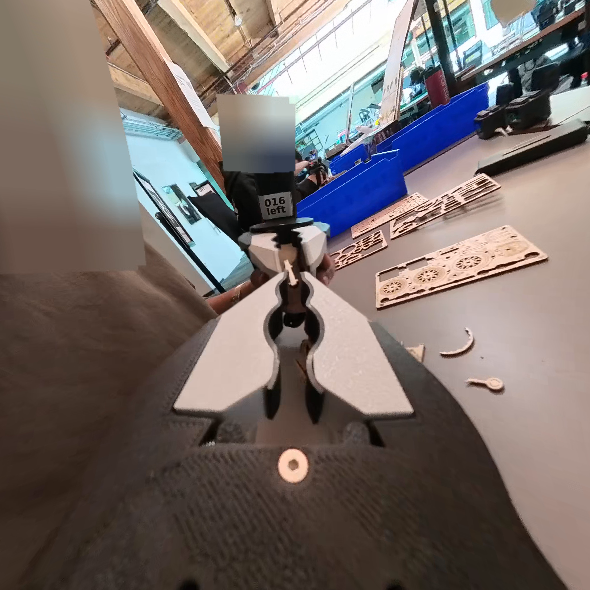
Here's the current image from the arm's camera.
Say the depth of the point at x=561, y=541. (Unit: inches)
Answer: Its depth is about 4.3 inches.
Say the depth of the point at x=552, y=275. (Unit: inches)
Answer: Its depth is about 8.6 inches.
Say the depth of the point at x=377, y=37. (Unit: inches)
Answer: Its depth is about 189.1 inches.
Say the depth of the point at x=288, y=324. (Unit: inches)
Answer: Its depth is about 12.2 inches.
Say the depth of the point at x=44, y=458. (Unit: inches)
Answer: Its depth is about 5.7 inches.
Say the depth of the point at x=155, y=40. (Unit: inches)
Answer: Its depth is about 62.4 inches.
